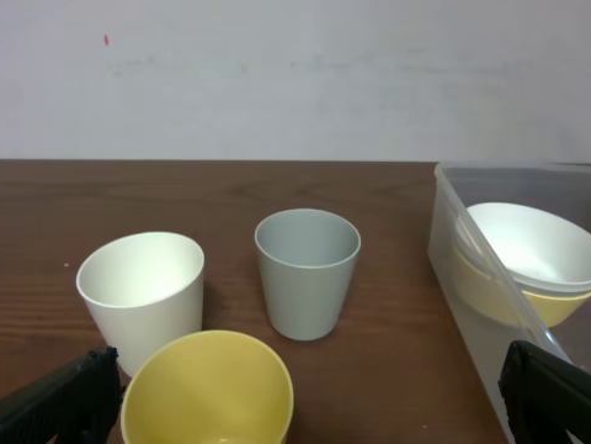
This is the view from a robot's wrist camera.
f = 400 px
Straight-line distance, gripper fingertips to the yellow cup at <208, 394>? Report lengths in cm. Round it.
Distance is 16 centimeters.

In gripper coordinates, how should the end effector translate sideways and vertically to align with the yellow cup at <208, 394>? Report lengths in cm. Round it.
Go 5 centimeters to the left and 11 centimeters down.

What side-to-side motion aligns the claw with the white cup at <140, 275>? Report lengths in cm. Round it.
Estimate: 12 centimeters to the left.

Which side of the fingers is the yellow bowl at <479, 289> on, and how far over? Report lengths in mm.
121 millimeters to the right, approximately.

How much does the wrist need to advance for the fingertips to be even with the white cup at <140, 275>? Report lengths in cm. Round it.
Approximately 17 centimeters.

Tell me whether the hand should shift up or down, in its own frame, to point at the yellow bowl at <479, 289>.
Shift down.

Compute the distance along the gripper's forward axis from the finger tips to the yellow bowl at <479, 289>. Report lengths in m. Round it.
Close to 0.15 meters.

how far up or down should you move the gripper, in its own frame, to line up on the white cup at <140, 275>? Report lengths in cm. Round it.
The up/down move of the end effector in its own frame that lines it up with the white cup at <140, 275> is 9 centimeters down.

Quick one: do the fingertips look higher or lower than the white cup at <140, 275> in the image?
The fingertips are lower in the image.

